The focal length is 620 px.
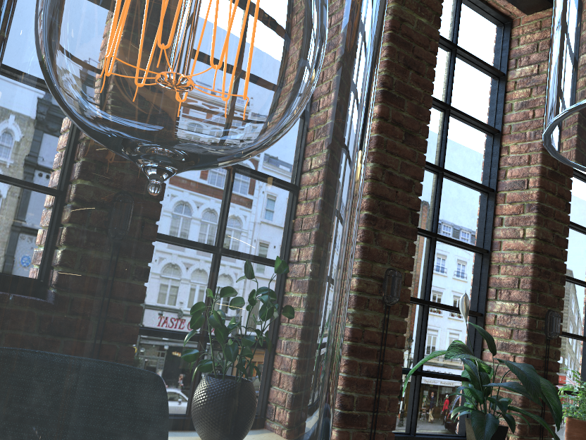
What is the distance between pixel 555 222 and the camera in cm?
343

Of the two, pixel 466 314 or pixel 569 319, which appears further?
pixel 569 319

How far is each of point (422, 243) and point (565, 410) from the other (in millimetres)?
1647

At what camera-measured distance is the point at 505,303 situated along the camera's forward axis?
335cm

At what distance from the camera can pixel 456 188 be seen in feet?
11.1

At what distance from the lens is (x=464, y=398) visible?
3355 mm

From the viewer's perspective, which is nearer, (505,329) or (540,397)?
(540,397)

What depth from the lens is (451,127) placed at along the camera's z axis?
3381mm

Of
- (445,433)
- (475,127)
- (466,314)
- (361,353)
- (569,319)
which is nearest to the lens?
(361,353)

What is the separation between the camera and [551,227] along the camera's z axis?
11.1ft

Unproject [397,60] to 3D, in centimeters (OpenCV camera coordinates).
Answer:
(44, -68, 269)

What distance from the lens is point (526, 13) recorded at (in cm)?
362

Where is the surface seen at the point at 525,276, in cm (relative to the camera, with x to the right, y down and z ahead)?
(119, 28, 330)

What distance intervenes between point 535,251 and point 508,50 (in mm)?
1190

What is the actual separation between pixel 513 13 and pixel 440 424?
2.30 metres

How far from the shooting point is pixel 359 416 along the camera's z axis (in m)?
2.46

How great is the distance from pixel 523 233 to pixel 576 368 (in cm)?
124

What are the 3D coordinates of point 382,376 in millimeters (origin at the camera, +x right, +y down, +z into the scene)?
(354, 625, 2535)

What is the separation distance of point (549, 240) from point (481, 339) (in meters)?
0.63

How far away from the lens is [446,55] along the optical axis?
338cm

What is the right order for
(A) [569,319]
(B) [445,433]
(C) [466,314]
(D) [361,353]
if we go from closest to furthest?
(D) [361,353], (C) [466,314], (B) [445,433], (A) [569,319]

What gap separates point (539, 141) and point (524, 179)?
0.22m

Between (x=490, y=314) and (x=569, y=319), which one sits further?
(x=569, y=319)
